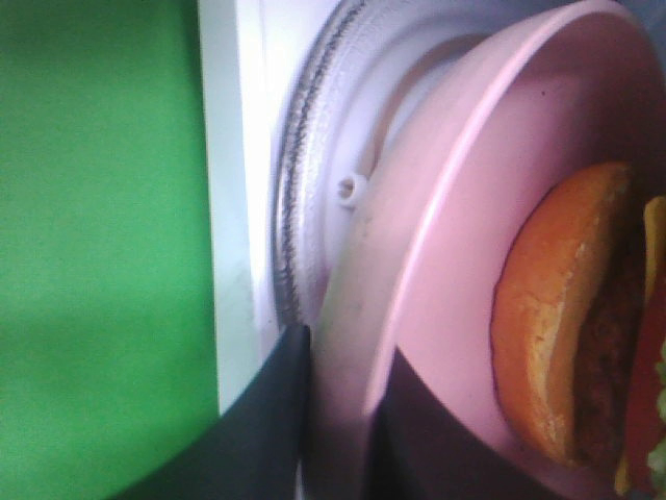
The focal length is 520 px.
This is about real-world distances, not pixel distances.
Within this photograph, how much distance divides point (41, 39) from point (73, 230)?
0.060 m

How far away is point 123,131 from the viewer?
17.3 cm

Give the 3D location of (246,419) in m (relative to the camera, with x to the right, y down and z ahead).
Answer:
(-0.013, 0.028, 0.079)

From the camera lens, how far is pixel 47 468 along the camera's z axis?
159 millimetres

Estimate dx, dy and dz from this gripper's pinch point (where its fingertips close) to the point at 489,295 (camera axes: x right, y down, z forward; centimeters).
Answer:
(4.5, -1.2, 3.1)

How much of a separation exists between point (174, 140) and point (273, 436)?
5.28 inches

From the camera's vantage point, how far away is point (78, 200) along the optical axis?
0.165 m

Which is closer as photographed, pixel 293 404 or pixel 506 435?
pixel 293 404

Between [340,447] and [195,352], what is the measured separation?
114 mm

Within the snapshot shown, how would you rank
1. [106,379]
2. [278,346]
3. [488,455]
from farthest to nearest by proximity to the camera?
[106,379] → [278,346] → [488,455]

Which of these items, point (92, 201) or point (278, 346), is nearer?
point (278, 346)

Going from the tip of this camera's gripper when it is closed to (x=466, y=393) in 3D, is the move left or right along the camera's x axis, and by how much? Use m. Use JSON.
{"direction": "right", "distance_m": 0.039}

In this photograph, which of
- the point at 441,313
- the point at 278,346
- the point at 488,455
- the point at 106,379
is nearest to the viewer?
the point at 488,455

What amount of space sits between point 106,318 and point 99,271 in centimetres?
1.5

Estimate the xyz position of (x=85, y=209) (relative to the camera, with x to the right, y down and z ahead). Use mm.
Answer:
(-79, -6, 166)

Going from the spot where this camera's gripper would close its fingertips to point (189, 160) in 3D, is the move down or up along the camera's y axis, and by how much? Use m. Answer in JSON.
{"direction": "up", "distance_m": 0.056}

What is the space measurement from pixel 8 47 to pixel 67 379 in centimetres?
10.2

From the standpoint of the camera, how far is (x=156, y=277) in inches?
7.06

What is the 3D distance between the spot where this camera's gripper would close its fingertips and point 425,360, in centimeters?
3.0

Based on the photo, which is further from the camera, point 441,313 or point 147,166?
point 147,166

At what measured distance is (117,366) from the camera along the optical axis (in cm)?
17.2

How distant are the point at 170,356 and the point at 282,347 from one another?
0.305ft

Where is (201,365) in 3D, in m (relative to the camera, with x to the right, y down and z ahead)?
(-0.048, 0.049, 0.189)

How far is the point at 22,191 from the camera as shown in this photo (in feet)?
0.510

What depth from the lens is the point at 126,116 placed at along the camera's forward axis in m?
0.174

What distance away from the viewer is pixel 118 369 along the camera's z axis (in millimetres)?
172

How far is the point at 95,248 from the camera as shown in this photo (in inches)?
6.60
